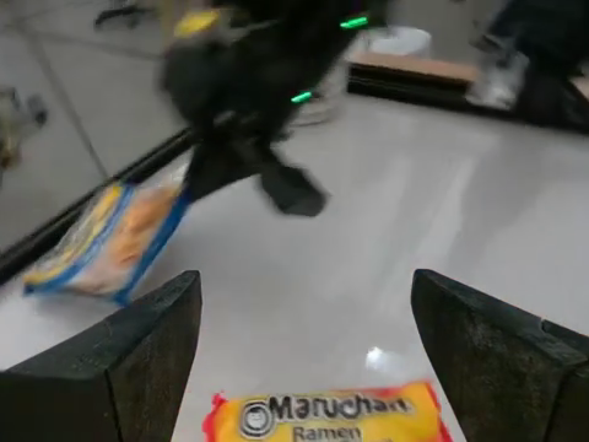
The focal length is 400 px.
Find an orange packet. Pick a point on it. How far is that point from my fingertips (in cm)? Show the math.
Where the fingertips would meet: pixel (310, 294), depth ≈ 11.0 cm
Orange packet: pixel (325, 416), depth ≈ 21.9 cm
Ahead = object depth - fingertip depth = 21.9 - 11.0 = 10.9 cm
Right of the fingertips ≈ 1.9 cm
Down from the fingertips ≈ 8.7 cm
Distance = √(ahead² + right² + down²) = √(10.9² + 1.9² + 8.7²) = 14.1 cm
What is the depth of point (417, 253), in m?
0.348
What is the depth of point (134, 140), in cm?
226.7
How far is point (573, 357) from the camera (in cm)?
6.0
